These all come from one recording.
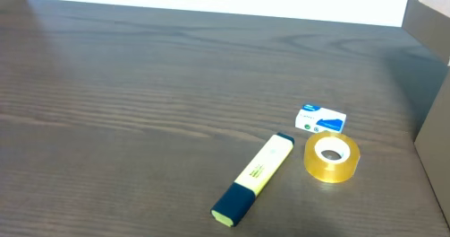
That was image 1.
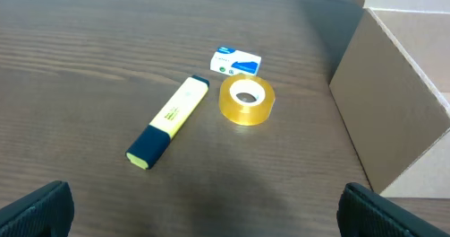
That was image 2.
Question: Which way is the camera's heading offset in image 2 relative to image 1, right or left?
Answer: Right.

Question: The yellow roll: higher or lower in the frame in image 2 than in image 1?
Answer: Higher.

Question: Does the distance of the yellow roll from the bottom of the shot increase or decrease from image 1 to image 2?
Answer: Increase.

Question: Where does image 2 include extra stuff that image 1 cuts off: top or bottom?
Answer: Bottom.

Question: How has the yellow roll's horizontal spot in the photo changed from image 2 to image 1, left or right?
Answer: Right.

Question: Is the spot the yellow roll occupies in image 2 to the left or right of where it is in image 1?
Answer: Left.

